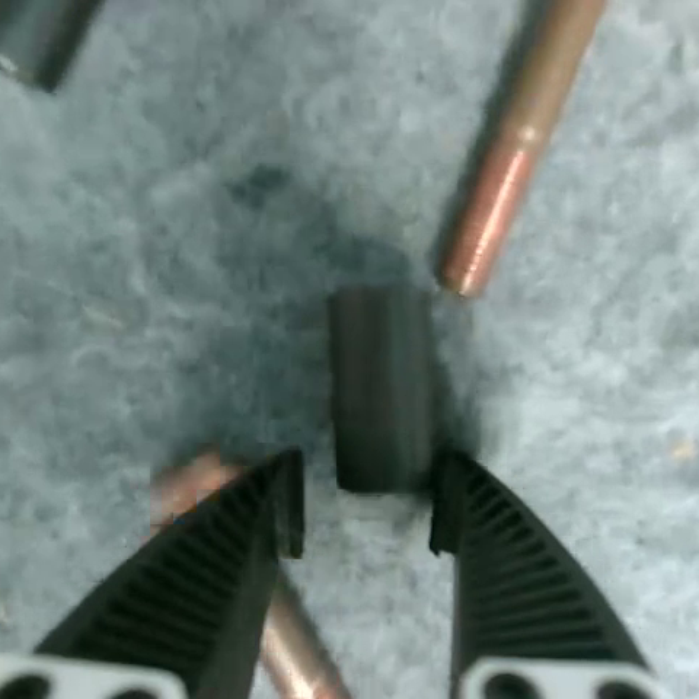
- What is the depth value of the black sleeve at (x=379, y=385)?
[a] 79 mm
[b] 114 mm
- b
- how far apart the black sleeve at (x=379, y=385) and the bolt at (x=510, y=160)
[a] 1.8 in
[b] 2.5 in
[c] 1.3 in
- a
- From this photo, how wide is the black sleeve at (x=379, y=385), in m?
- 0.020 m
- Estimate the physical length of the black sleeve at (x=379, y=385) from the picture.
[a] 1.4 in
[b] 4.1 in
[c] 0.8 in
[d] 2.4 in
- a
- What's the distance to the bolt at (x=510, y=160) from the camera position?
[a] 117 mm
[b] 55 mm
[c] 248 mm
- a
